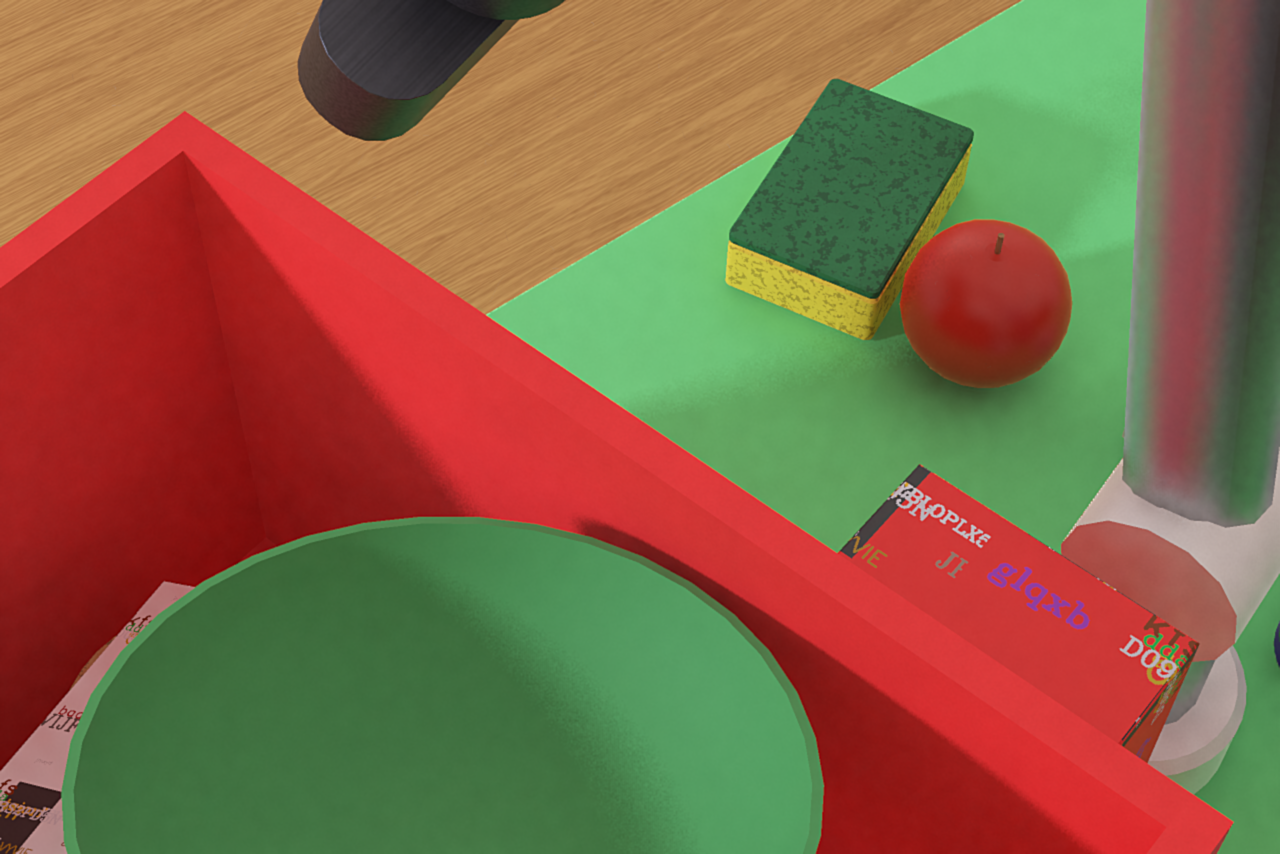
(1) Determine whether the point at x=1144, y=534 is located at a distance greater than 1000 mm from the camera.
Solution: no
(2) Determine whether the sponge seen at x=848, y=208 is located at a distance greater than 2000 mm from the camera.
Solution: no
(3) Determine whether the point at x=499, y=0 is located at a distance greater than 1000 mm from the camera.
Solution: no
